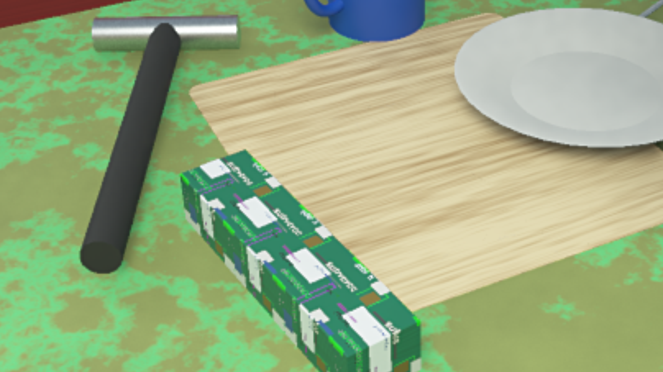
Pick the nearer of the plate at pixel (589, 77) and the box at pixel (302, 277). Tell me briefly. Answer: The box sits closer.
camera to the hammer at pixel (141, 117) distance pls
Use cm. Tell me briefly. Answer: 79.7 cm or so.
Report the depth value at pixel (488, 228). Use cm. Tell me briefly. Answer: Around 72.3 cm.
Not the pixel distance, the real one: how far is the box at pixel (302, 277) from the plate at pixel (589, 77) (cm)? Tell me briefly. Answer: Roughly 32.2 cm in a straight line.
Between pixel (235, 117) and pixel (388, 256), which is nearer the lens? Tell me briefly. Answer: It looks like pixel (388, 256) is nearer.
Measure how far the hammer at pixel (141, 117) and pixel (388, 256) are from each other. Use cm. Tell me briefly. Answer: About 20.5 cm apart.
